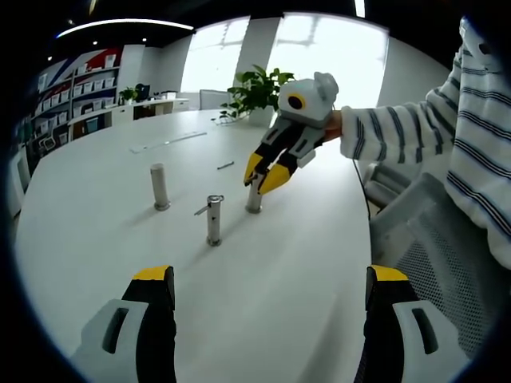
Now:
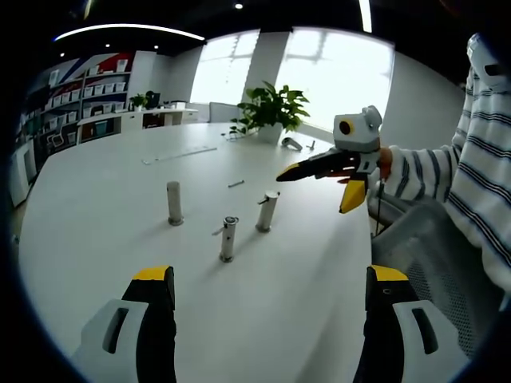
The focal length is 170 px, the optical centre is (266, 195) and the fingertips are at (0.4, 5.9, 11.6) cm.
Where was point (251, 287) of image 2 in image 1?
[241, 272]
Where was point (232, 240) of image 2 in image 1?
[218, 221]
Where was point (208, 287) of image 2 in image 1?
[198, 272]
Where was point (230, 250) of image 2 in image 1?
[217, 232]
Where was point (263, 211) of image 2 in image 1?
[251, 191]
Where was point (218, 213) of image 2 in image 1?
[205, 195]
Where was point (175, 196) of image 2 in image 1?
[160, 179]
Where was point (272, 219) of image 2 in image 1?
[262, 200]
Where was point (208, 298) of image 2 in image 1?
[196, 284]
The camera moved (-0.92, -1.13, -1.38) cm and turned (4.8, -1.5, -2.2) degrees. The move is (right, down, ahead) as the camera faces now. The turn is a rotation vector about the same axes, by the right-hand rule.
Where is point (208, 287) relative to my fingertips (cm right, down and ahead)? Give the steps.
Match in image 1: (198, 272)
Lens distortion: too large to triangulate
Depth: about 16.1 cm
Right of the camera: about -6.5 cm
Down from the camera: about 10.2 cm
Offset = (right, down, depth) - fingertips = (-6.5, 10.2, 16.1) - (0.4, 5.9, 11.6) = (-6.9, 4.3, 4.5) cm
Would the fingertips close on that exact spot? no
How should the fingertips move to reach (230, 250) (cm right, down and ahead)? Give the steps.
Match in image 1: (217, 232)
Lens distortion: small
Without the rotation = (217, 232) rotated by (-4.8, 1.5, 2.2) degrees = (219, 245)
Shift in x = 219 - 230 = -11 px
Pixels from centre = 219 - 266 = -47 px
Depth = (focal length * move right - pixels from centre * move ahead) / shift = (170 * (-0.92) - (-47) * (-1.38)) / (-11) = (-156.4 - 64.86) / (-11) = -221.26 / (-11) = 20.1 cm
Right of the camera: about -4.5 cm
Down from the camera: about 6.8 cm
Offset = (right, down, depth) - fingertips = (-4.5, 6.8, 20.1) - (0.4, 5.9, 11.6) = (-4.9, 0.9, 8.5) cm
Would the fingertips close on that exact spot? no
